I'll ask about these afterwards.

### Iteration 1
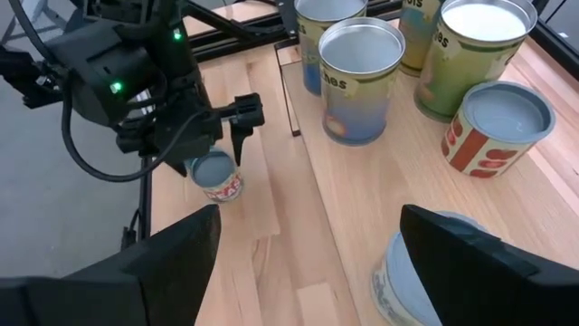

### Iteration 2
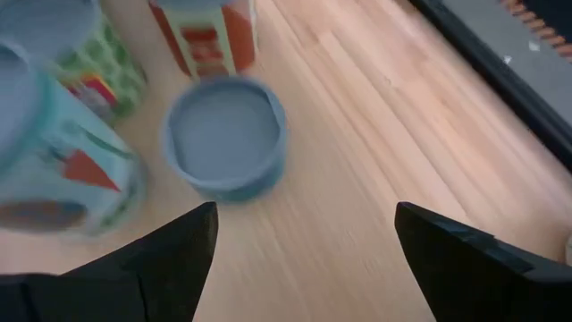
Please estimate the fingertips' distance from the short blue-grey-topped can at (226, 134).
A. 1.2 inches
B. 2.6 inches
B.
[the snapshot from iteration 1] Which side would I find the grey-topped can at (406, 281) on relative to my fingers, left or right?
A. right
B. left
A.
